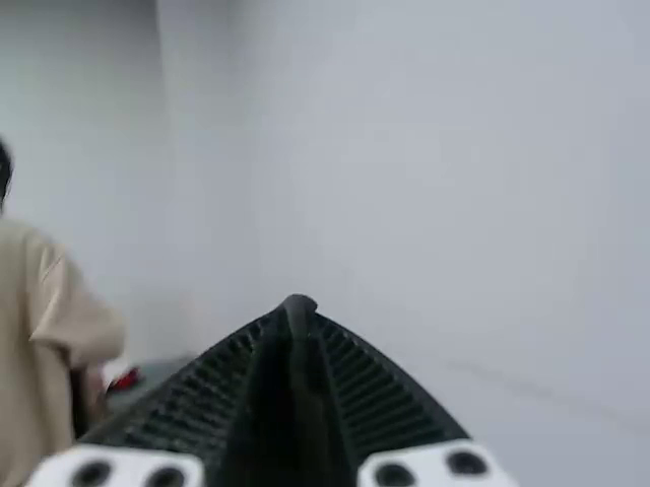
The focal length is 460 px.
What is the depth value of the spot at [128, 241]? In inches, please.
Answer: approx. 49.1 inches
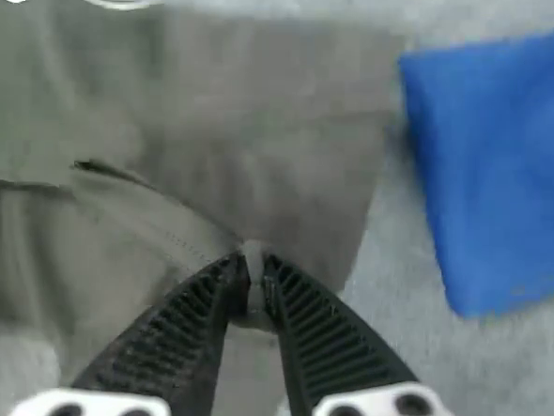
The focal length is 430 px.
What is the depth value of the spot at [402, 347]? In inches, please.
Answer: approx. 9.8 inches
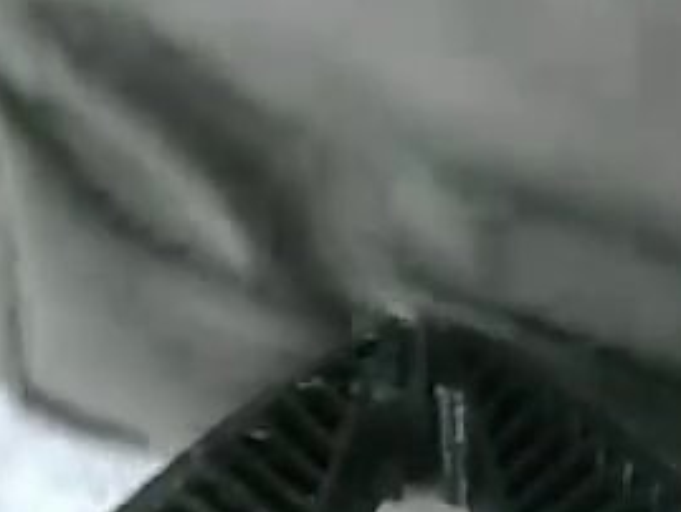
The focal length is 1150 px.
What is the depth value of the spot at [679, 297]? In inches, please.
Answer: approx. 4.7 inches
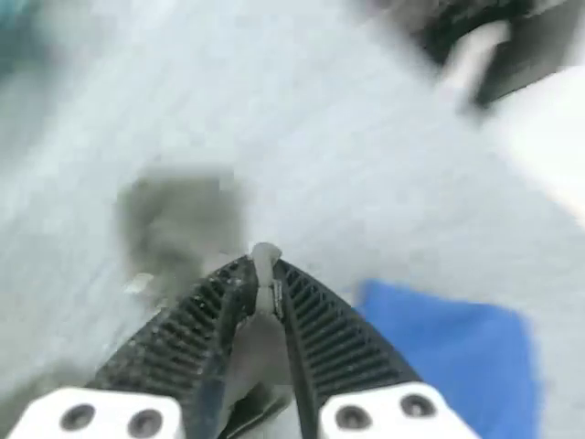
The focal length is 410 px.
What is the depth value of the spot at [417, 380]? In inches, please.
Answer: approx. 3.3 inches
